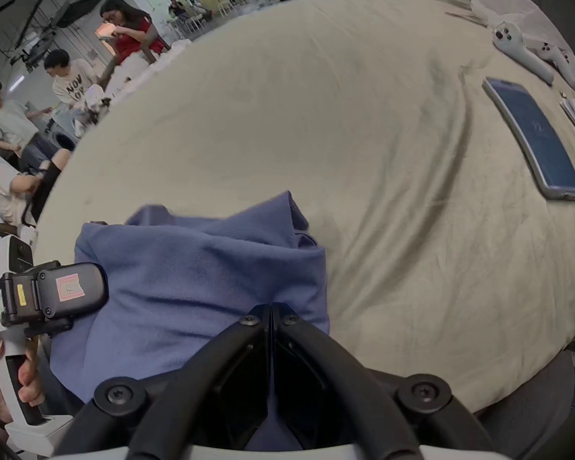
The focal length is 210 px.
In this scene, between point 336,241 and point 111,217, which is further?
point 111,217

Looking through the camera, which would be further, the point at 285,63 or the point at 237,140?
the point at 285,63

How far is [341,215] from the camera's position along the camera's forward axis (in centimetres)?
13.1

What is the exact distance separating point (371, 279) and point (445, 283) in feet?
0.142

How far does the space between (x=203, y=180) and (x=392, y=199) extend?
0.518 ft

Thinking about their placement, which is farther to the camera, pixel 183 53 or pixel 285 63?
pixel 183 53

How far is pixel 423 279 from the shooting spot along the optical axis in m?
0.102

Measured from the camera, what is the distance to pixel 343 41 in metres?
0.223

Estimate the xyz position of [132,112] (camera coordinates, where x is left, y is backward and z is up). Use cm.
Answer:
(40.5, -40.5, 30.1)

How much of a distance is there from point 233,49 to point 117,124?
0.381 metres

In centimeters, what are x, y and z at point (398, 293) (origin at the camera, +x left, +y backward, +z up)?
(-6.1, -10.5, -3.5)

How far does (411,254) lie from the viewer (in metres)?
0.108

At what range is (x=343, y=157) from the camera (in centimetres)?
14.7

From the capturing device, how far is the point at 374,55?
0.188 meters

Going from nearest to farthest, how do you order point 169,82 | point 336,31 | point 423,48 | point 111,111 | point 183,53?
point 423,48 → point 336,31 → point 169,82 → point 183,53 → point 111,111

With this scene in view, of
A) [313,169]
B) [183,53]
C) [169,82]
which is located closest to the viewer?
[313,169]

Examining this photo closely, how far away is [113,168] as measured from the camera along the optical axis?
0.944 ft

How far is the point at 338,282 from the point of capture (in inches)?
4.61

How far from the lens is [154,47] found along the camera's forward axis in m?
0.908

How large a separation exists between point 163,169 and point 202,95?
0.146m

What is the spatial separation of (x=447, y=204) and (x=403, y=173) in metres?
0.036

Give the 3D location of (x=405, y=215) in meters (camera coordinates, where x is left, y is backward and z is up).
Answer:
(-0.071, -0.117, 0.008)
